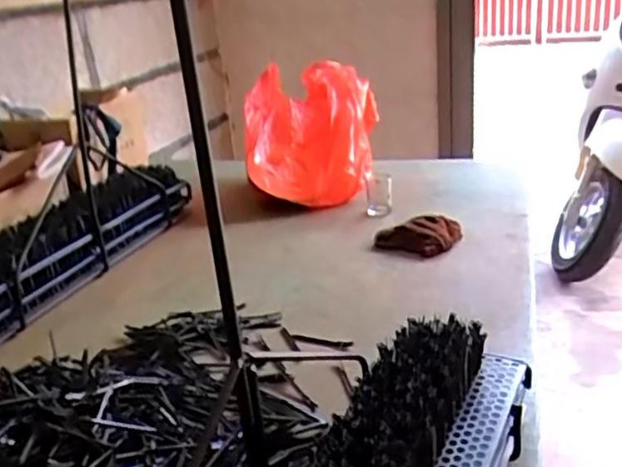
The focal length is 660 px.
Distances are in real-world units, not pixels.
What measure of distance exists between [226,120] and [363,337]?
4.701ft

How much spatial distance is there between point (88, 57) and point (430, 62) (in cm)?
85.3

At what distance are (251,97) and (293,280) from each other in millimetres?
519

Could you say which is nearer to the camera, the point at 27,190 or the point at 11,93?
the point at 27,190

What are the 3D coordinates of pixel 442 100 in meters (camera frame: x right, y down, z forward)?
(0.340, -0.343, 1.716)

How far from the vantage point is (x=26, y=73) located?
136.2cm

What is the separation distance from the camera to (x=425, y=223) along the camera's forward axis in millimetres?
1123

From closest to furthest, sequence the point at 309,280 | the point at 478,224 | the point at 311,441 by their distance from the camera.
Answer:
the point at 311,441 → the point at 309,280 → the point at 478,224

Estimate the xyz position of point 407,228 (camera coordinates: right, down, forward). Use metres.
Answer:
(0.165, -0.009, 1.136)

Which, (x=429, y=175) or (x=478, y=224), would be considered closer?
(x=478, y=224)

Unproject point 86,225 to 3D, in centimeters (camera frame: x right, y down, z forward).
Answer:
(-37.3, -1.3, 110.1)

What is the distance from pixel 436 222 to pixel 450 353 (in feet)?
1.641

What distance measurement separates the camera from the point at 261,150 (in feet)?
4.364

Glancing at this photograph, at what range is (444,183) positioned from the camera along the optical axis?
1.338 meters

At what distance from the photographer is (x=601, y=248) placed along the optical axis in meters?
2.023

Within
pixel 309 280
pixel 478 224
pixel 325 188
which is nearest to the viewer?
pixel 309 280

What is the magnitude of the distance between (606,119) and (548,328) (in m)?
0.647

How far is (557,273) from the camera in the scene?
2032mm

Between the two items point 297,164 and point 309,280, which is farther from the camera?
point 297,164

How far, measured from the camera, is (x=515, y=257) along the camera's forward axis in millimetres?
1081

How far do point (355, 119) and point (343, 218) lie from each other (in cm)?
21.5

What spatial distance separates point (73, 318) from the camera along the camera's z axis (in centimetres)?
105.2

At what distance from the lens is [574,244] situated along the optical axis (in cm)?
204.8
